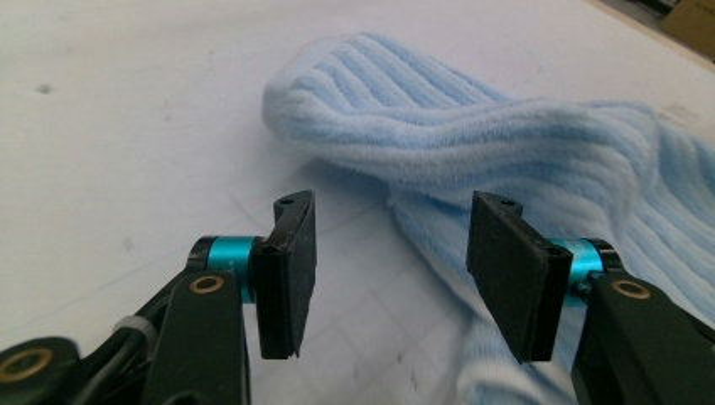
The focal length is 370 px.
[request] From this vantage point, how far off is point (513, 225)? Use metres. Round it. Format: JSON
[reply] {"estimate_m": 0.08}
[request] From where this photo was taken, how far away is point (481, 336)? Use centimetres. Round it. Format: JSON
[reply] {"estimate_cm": 14}
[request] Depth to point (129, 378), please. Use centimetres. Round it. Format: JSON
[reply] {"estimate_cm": 6}
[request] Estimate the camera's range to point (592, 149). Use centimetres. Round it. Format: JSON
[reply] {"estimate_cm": 14}
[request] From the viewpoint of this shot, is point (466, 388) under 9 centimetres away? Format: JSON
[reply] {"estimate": false}
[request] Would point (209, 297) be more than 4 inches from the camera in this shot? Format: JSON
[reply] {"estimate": false}
